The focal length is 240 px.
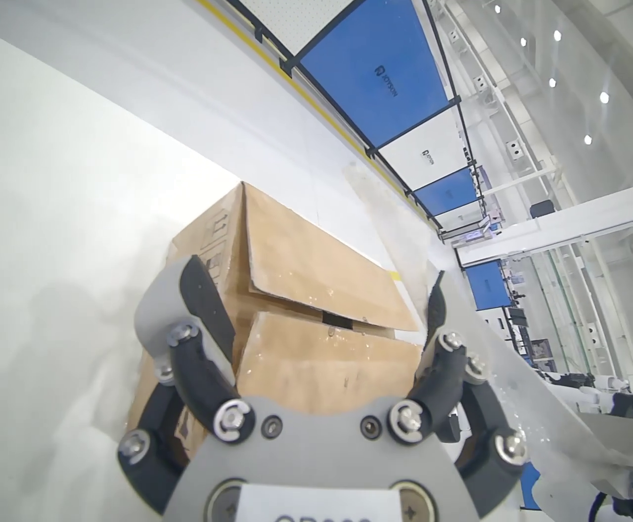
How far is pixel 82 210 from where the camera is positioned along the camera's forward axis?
0.783 feet

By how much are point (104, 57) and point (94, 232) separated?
1.12 meters

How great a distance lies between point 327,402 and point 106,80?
128.8 cm

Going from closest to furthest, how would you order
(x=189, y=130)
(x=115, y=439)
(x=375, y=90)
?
(x=115, y=439) < (x=189, y=130) < (x=375, y=90)

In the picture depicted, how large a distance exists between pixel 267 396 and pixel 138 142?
35.9cm

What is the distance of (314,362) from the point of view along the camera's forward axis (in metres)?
0.19

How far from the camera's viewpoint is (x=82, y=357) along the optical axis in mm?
210

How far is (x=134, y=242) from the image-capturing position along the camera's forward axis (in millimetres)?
270

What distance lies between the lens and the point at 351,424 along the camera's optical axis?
62 millimetres

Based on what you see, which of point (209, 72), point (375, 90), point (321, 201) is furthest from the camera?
point (375, 90)

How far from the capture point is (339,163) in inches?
88.04

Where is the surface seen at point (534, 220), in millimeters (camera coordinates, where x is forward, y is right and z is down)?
(5575, 5219, -991)

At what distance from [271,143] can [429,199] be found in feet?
11.59

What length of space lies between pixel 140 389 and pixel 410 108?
10.007 ft

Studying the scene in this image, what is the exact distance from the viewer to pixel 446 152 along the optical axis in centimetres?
313.6

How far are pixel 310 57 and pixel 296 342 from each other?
2.45 meters

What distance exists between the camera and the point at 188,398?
0.221 ft

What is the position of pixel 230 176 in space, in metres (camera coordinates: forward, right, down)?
(0.414, -0.165, -0.151)

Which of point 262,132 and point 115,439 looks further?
point 262,132

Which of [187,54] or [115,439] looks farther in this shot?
[187,54]

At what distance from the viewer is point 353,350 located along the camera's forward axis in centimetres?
24.0

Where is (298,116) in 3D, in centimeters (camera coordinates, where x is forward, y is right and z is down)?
(187.0, -19.9, -116.4)

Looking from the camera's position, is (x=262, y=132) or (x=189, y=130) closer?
(x=189, y=130)
